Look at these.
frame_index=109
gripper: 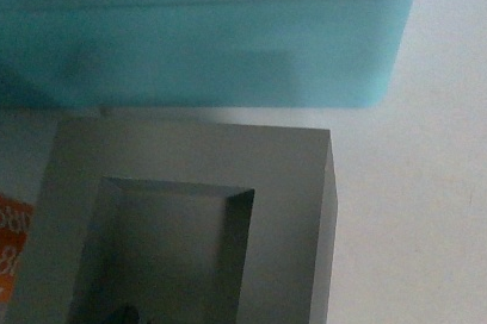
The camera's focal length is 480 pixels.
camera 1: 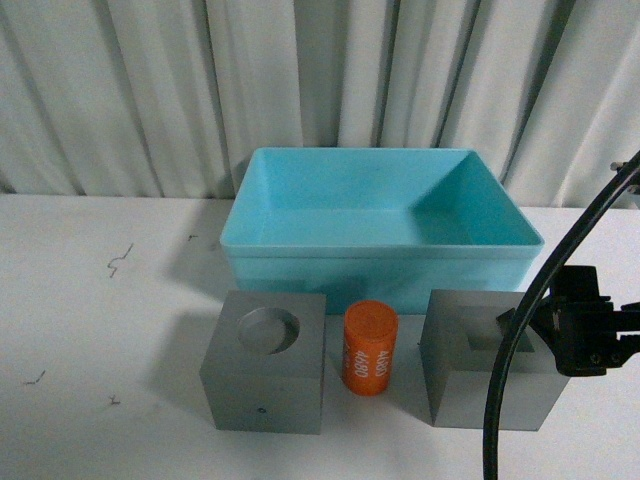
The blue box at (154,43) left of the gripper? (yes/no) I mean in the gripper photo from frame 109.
Yes
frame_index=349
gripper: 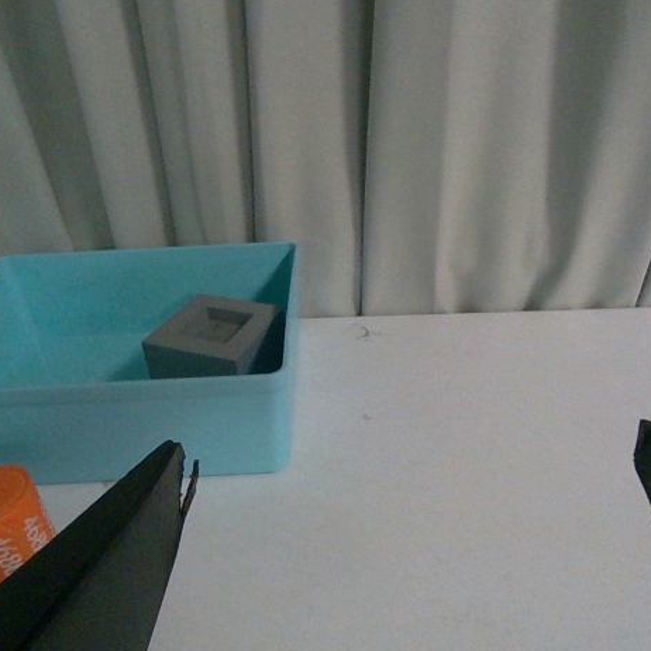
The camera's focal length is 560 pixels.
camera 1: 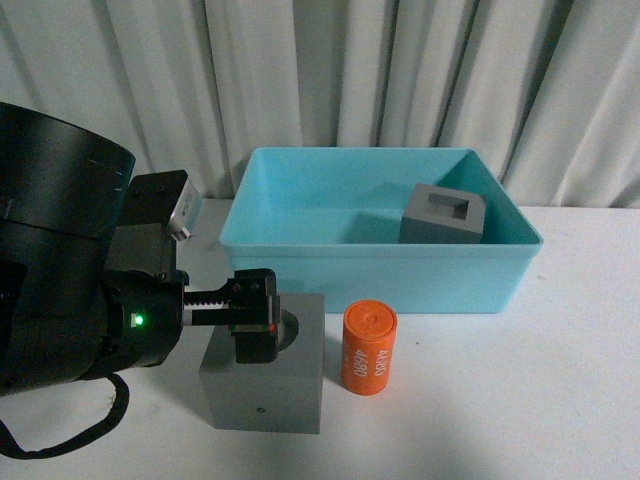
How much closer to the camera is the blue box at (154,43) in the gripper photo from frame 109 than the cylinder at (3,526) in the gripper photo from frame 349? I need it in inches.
5.4
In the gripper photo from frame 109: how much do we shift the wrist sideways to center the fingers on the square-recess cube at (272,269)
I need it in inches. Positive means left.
0.3
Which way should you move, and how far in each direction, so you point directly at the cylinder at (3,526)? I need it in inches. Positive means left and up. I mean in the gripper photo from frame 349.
[7.9, -7.5]
